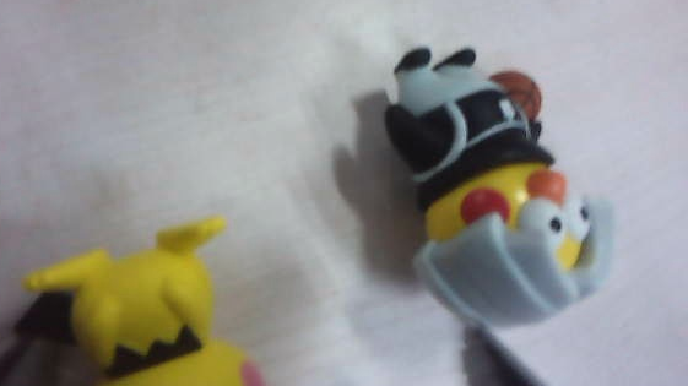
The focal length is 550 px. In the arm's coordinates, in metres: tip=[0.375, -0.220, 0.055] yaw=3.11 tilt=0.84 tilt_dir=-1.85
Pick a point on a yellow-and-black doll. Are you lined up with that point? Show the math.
Yellow-and-black doll: at (155, 335)
Spot straight below the gripper: (251, 345)
Offset right in the picture ≈ -0.016 m
Offset up in the picture ≈ 0.001 m
Picture right, in the arm's axes = (cos(yaw), sin(yaw)) = (cos(3.11), sin(3.11)) = (-1.000, 0.032)
Picture up, in the arm's axes = (-sin(yaw), cos(yaw)) = (-0.032, -1.000)
Move = offset right × picture right + offset up × picture up = -0.016 × (-1.000, 0.032) + 0.001 × (-0.032, -1.000) = (0.016, -0.002) m
Target = tip + move = (0.375, -0.220) + (0.016, -0.002) = (0.391, -0.222) m
Distance to move = √(0.016² + (-0.002)²) = 0.016 m
Lined up (within 0.02 m)? 0.016 < 0.02, so yes
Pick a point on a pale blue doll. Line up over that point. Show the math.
Pale blue doll: at (492, 196)
Spot straight below the gripper: (251, 345)
Offset right in the picture ≈ 0.043 m
Offset up in the picture ≈ 0.027 m
Picture right, in the arm's axes = (cos(yaw), sin(yaw)) = (cos(3.11), sin(3.11)) = (-1.000, 0.032)
Picture up, in the arm's axes = (-sin(yaw), cos(yaw)) = (-0.032, -1.000)
Move = offset right × picture right + offset up × picture up = 0.043 × (-1.000, 0.032) + 0.027 × (-0.032, -1.000) = (-0.044, -0.026) m
Target = tip + move = (0.375, -0.220) + (-0.044, -0.026) = (0.331, -0.246) m
Distance to move = √((-0.044)² + (-0.026)²) = 0.051 m
Lined up to begin with (within 0.02 m)? 0.051 ≥ 0.02, so no
